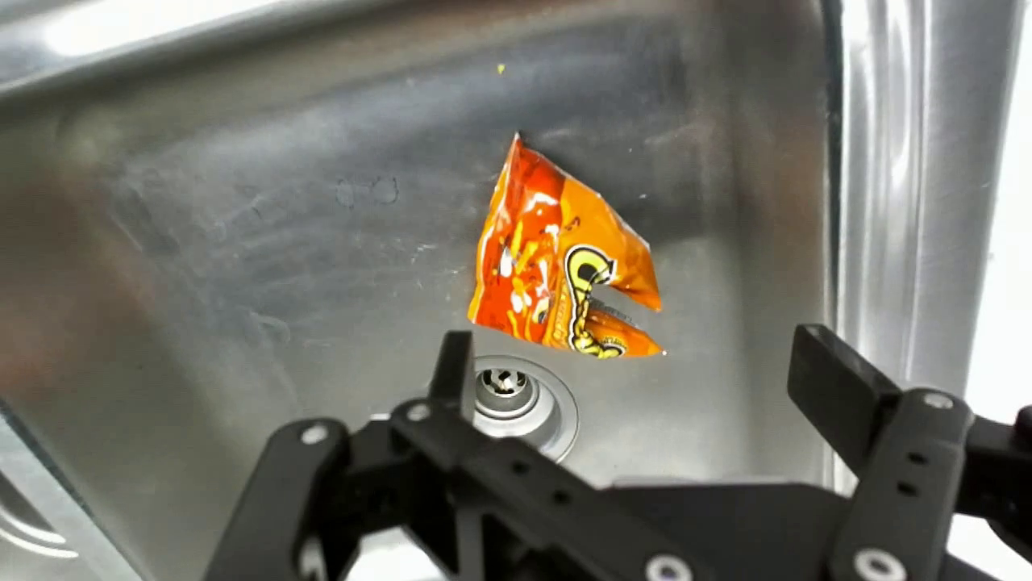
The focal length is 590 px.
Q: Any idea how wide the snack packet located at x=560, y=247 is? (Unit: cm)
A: 9.1 cm
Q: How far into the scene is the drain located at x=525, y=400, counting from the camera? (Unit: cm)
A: 45.5 cm
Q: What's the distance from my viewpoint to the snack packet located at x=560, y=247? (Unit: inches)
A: 11.3 in
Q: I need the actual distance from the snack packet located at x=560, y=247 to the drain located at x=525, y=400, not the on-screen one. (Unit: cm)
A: 19.8 cm
